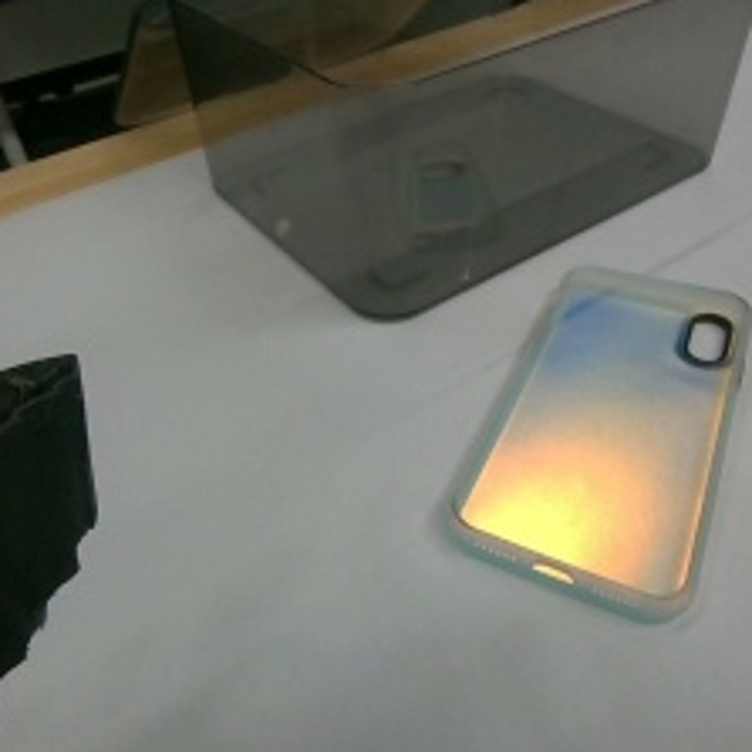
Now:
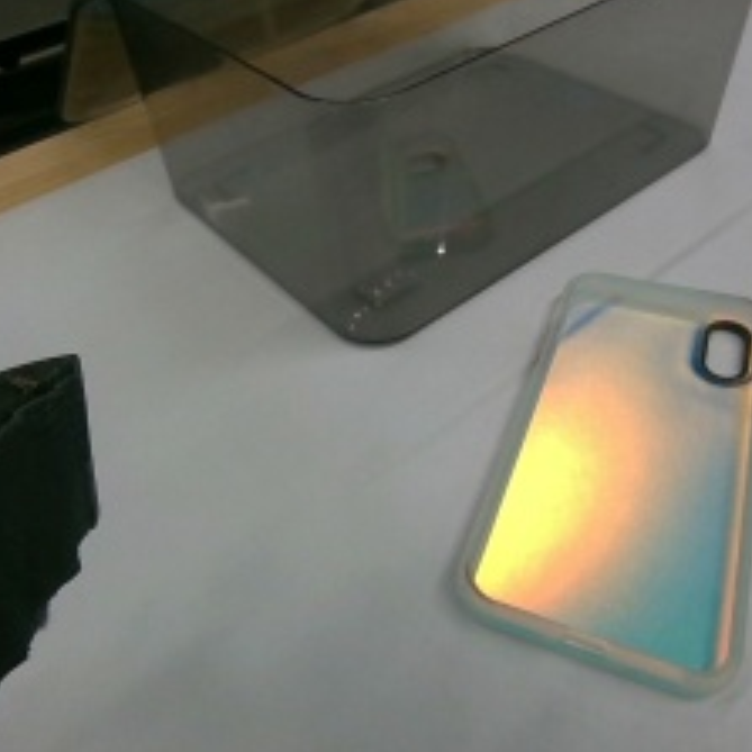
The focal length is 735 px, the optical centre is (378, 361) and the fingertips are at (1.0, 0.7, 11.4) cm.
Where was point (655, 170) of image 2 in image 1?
[657, 184]
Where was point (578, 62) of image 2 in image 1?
[587, 86]
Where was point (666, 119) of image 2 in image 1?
[669, 141]
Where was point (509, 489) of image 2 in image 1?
[499, 443]
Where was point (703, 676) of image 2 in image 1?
[660, 599]
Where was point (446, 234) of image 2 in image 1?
[459, 229]
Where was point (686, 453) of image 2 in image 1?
[663, 422]
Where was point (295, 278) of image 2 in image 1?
[317, 260]
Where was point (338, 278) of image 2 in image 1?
[357, 262]
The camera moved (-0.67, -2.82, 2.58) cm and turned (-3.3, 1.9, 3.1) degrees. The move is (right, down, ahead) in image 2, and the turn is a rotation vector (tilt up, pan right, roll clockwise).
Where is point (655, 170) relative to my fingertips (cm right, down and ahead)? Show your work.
Match in image 1: (657, 184)
Lens distortion: small
Without the rotation = (657, 184) rotated by (3.3, -1.9, -3.1) degrees = (623, 127)
Parallax in y = 127 − 170 = -43 px
Pixels from centre = 127 − 361 = -234 px
Depth = (focal length × move down − pixels from centre × move ahead) / parallax = (735 × (-2.82) − (-234) × 2.58) / (-43) = (-2072.7 − (-603.72)) / (-43) = -1468.98 / (-43) = 34.2 cm
Right of the camera ≈ 13.0 cm
Down from the camera ≈ -9.0 cm
Offset = (right, down, depth) − fingertips = (13.0, -9.0, 34.2) − (1.0, 0.7, 11.4) = (12.0, -9.7, 22.8) cm
If I closed now, would that point be between the fingertips? no
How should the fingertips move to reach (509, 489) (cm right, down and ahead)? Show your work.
Match in image 1: (499, 443)
Lens distortion: small
Without the rotation = (499, 443) rotated by (3.3, -1.9, -3.1) degrees = (477, 394)
Parallax in y = 394 − 489 = -95 px
Pixels from centre = 394 − 361 = 33 px
Depth = (focal length × move down − pixels from centre × move ahead) / parallax = (735 × (-2.82) − 33 × 2.58) / (-95) = (-2072.7 − 85.14) / (-95) = -2157.84 / (-95) = 22.7 cm
Right of the camera = (x − centre x) × depth / focal length = (509 − 378) × 22.7 / 735 = 4.0 cm
Down from the camera = (y − centre y) × depth / focal length = (489 − 361) × 22.7 / 735 = 4.0 cm
Offset = (right, down, depth) − fingertips = (4.0, 4.0, 22.7) − (1.0, 0.7, 11.4) = (3.0, 3.3, 11.3) cm
If I closed now, would that point be between the fingertips? no
